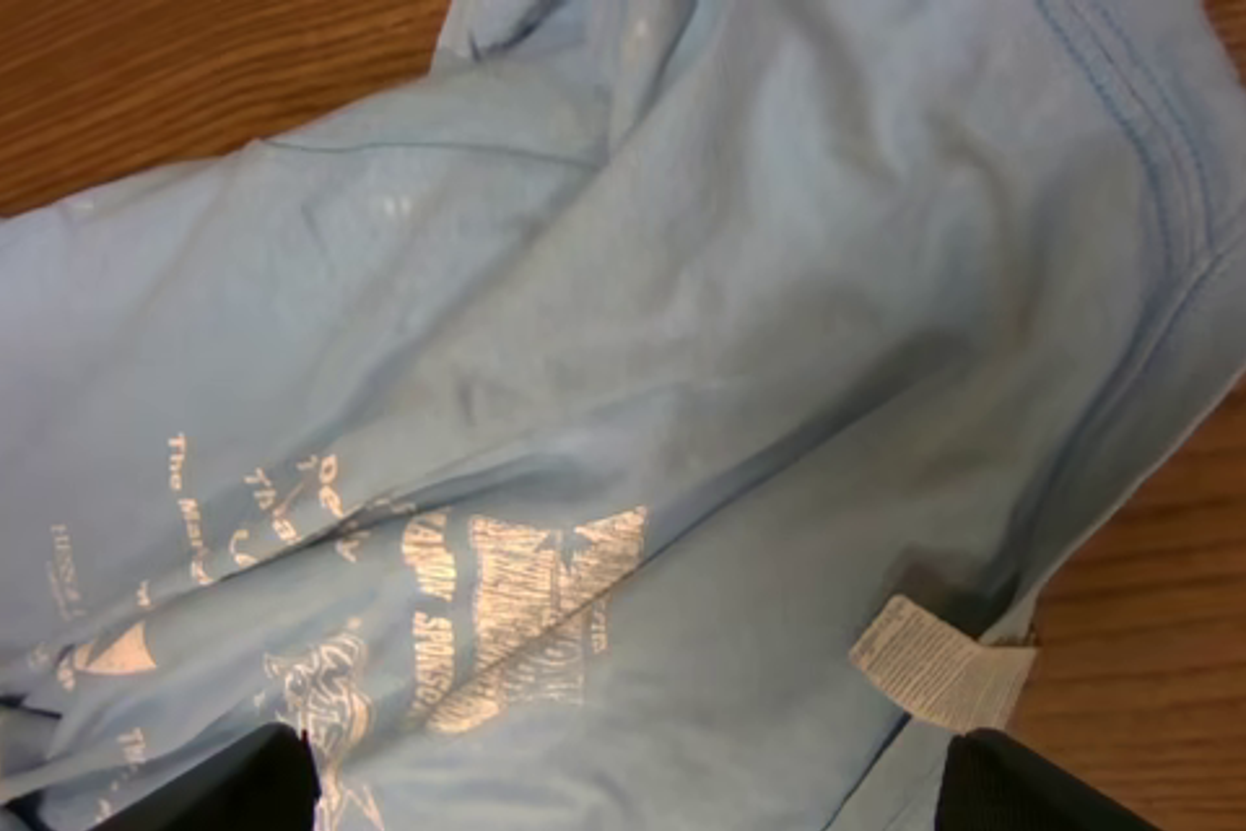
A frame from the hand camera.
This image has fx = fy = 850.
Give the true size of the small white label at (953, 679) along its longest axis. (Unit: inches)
Roughly 1.6 inches at its longest.

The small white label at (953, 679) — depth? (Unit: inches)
It's about 8.3 inches away.

